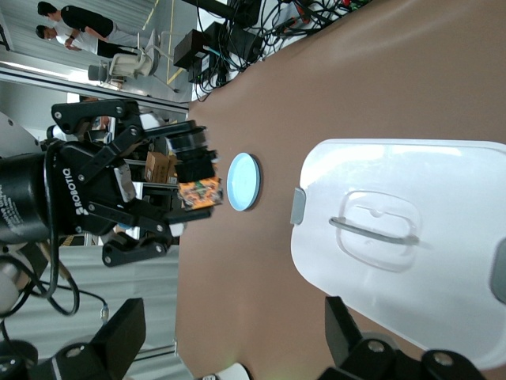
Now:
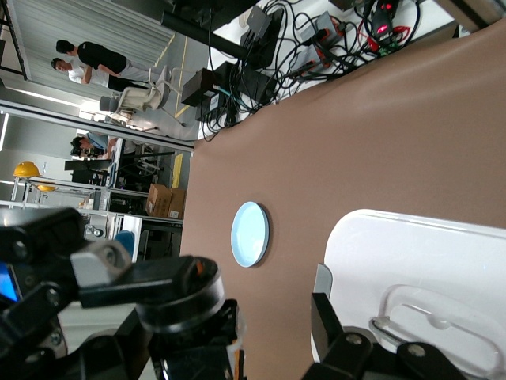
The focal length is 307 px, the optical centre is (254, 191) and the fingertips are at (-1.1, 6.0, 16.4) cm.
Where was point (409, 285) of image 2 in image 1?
[360, 190]
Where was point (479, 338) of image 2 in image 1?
[401, 218]
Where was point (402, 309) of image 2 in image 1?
[354, 209]
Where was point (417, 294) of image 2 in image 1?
[364, 196]
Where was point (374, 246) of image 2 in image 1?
[335, 166]
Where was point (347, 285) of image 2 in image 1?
[316, 199]
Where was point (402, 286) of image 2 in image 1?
[355, 193]
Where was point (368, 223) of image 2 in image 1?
[332, 149]
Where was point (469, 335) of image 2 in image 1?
[395, 217]
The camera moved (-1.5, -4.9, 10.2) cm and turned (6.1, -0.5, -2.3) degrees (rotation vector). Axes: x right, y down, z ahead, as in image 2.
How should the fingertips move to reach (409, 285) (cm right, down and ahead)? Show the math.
Same point in image 1: (360, 190)
Lens distortion: small
Without the rotation = (360, 190) rotated by (-6.1, 0.5, 2.3) degrees = (363, 227)
Disparity in y = 227 - 285 = -58 px
Pixels from centre = 227 - 191 = 36 px
Depth = (focal length * move down - pixels from centre * move ahead) / disparity = (307 * (-4.9) - 36 * 10.2) / (-58) = (-1504.3 - 367.2) / (-58) = -1871.5 / (-58) = 32.3 cm
Right of the camera ~ 16.5 cm
Down from the camera ~ 10.0 cm
From the fingertips = (right, down, depth) - fingertips = (16.5, 10.0, 32.3) - (-1.1, 6.0, 16.4) = (17.6, 4.0, 15.9) cm
Is that point where the fingertips would close? no
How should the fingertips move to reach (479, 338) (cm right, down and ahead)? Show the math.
Same point in image 1: (401, 218)
Lens distortion: small
Without the rotation = (401, 218) rotated by (-6.1, 0.5, 2.3) degrees = (405, 258)
Disparity in y = 258 - 338 = -80 px
Pixels from centre = 258 - 191 = 67 px
Depth = (focal length * move down - pixels from centre * move ahead) / disparity = (307 * (-4.9) - 67 * 10.2) / (-80) = (-1504.3 - 683.4) / (-80) = -2187.7 / (-80) = 27.3 cm
Right of the camera ~ 20.2 cm
Down from the camera ~ 13.2 cm
From the fingertips = (right, down, depth) - fingertips = (20.2, 13.2, 27.3) - (-1.1, 6.0, 16.4) = (21.3, 7.2, 10.9) cm
Is that point where the fingertips would close? no
